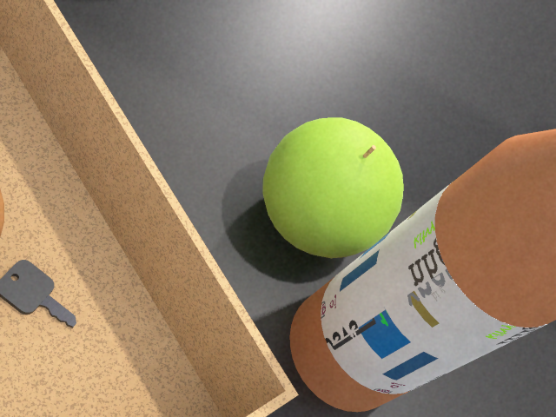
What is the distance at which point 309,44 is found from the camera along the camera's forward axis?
0.596 m

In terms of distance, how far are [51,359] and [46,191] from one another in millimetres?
95

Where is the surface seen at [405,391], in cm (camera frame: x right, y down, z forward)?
(6.8, 9.8, 44.6)

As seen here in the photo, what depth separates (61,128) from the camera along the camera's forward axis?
1.519ft

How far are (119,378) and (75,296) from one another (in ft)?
0.161

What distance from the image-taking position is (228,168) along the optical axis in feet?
1.700

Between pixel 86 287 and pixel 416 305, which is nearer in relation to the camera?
pixel 416 305

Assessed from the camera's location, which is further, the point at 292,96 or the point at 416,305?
the point at 292,96

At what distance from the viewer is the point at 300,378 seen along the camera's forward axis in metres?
0.473

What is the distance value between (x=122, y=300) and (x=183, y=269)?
0.052 meters

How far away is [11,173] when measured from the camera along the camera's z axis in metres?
0.452

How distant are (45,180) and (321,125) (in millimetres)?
157

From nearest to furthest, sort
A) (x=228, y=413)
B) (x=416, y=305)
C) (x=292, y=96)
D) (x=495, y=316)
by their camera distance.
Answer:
(x=495, y=316), (x=416, y=305), (x=228, y=413), (x=292, y=96)

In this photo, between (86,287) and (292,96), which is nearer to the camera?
(86,287)

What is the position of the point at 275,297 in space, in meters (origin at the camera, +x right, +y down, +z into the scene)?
(-0.001, 0.053, 0.491)

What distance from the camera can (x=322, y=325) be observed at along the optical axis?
447 millimetres

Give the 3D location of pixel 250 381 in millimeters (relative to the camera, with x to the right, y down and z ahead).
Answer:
(-13, 84, 404)

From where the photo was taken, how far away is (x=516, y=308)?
13.54 inches

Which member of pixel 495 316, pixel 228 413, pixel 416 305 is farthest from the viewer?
pixel 228 413

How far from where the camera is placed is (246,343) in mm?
394

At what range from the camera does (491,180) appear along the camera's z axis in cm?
33.4

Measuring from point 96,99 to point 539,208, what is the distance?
223 millimetres

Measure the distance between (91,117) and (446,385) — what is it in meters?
0.268
